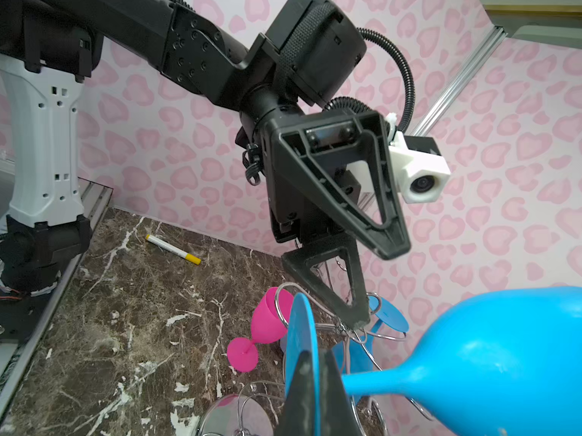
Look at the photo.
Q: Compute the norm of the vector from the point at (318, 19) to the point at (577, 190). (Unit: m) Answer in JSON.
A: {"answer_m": 0.667}
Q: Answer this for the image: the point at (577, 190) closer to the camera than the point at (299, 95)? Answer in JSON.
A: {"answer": false}
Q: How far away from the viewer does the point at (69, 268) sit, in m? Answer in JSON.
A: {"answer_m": 0.523}
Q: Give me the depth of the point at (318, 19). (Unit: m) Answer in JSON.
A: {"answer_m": 0.192}
